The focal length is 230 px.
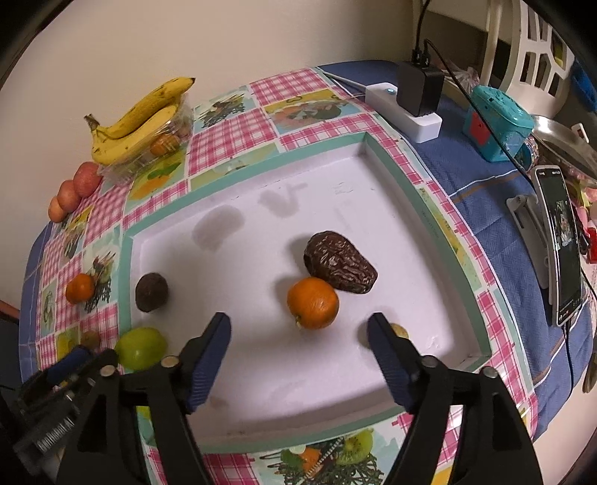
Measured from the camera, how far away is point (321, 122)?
24.7 centimetres

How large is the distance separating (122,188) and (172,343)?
0.972 feet

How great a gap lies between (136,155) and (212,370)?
34.7cm

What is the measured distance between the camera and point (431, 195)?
19.4 centimetres

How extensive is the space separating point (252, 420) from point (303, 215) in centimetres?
18.1

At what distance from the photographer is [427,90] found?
0.170 metres

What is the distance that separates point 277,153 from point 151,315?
22.0 centimetres

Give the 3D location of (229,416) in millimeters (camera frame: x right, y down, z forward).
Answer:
(-55, 130, 146)

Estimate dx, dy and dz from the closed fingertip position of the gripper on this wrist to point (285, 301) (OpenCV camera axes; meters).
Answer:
(-0.010, -0.001, 0.046)

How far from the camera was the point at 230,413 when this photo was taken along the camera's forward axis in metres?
0.147

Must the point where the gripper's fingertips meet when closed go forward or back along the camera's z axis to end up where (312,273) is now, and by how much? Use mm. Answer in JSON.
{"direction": "forward", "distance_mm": 30}

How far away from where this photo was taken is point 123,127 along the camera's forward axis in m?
0.249

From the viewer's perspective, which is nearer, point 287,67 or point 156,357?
point 156,357

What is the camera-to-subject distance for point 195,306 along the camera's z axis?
187mm

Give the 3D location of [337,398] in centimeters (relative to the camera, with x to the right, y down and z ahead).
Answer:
(2.9, 10.3, 14.1)

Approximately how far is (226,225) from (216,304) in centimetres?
7.7

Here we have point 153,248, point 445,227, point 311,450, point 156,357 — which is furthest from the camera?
point 153,248

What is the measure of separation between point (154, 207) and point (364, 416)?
31.0cm

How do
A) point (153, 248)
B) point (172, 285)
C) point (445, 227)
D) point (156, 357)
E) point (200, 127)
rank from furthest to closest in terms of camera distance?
point (200, 127), point (153, 248), point (172, 285), point (445, 227), point (156, 357)

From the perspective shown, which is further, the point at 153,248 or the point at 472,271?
the point at 153,248

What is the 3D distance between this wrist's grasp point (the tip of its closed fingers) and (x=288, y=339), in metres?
0.044

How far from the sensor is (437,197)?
193mm

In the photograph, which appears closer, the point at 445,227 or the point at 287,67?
the point at 445,227

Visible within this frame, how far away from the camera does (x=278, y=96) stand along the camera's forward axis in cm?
31.6

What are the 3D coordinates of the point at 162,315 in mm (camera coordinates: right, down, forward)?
(-130, 57, 189)

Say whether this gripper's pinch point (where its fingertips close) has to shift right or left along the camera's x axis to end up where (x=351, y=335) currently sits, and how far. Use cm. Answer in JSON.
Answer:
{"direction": "right", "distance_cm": 3.9}

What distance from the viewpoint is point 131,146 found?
0.247 m
